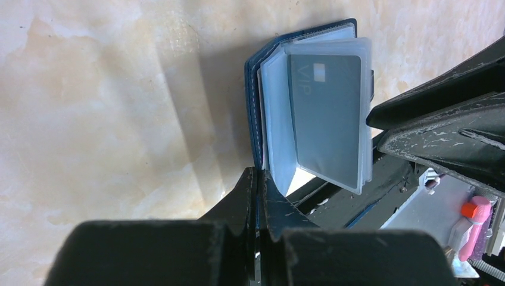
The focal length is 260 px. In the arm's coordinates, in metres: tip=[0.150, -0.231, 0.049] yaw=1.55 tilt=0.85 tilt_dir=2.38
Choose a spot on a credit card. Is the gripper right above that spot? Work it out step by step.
Credit card: at (327, 112)
Where the gripper would land: (223, 158)
Offset right in the picture ≈ 0.051 m
Offset up in the picture ≈ 0.032 m
Picture right, in the arm's axes = (cos(yaw), sin(yaw)) = (cos(1.55), sin(1.55)) = (0.021, 1.000)
Picture up, in the arm's axes = (-sin(yaw), cos(yaw)) = (-1.000, 0.021)
Move = offset right × picture right + offset up × picture up = 0.051 × (0.021, 1.000) + 0.032 × (-1.000, 0.021) = (-0.031, 0.052) m
Target = tip + move = (0.150, -0.231) + (-0.031, 0.052) = (0.119, -0.179) m
Length of the move = √((-0.031)² + 0.052²) = 0.061 m
Lined up (within 0.02 m)? 0.061 ≥ 0.02, so no
